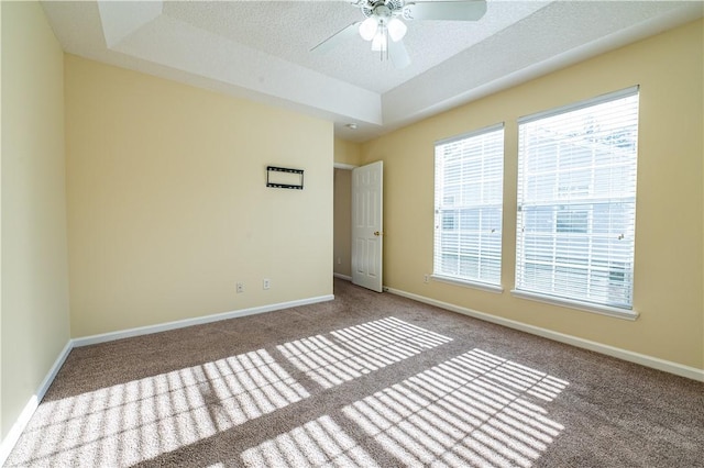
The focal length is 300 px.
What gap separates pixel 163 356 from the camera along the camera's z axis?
2.43 meters

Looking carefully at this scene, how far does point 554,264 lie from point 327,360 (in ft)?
7.58

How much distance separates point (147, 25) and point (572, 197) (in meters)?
4.00

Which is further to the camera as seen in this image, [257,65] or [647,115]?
[257,65]

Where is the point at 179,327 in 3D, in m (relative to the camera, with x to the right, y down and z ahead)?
(-1.75, 0.96, 3.07)

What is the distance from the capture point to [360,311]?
378cm

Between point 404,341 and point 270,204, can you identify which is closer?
point 404,341

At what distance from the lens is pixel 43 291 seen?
1.96 metres

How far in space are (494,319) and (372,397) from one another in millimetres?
2041

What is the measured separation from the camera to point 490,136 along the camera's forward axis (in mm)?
3385

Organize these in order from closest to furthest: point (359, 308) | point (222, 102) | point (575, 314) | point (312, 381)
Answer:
point (312, 381)
point (575, 314)
point (222, 102)
point (359, 308)

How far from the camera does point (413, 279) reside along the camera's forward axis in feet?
14.4

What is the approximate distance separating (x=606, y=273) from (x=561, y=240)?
43 cm

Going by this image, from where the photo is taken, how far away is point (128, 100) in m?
2.79

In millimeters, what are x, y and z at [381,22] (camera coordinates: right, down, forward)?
(207, -1502, 2141)

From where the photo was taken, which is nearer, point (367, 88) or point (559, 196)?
point (559, 196)

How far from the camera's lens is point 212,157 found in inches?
128

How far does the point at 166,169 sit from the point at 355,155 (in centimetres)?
305

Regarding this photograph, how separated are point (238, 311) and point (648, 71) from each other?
4.33 m

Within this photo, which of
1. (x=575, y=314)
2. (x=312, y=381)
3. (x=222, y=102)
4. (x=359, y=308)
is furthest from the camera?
(x=359, y=308)

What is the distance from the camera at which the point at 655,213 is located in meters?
2.30

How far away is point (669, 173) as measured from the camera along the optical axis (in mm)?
2238

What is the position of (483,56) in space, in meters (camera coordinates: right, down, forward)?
(1.32, -1.78, 3.02)
